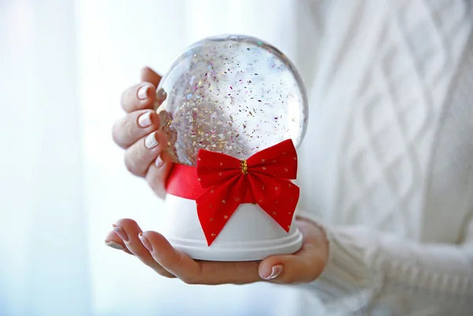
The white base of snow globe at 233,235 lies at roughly 497mm from the camera.
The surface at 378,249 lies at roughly 641mm from the camera.
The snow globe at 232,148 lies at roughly 512mm from the camera.
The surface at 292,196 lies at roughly 511mm from the camera.
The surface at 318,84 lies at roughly 766mm from the camera.
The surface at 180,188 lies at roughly 521mm from the camera.
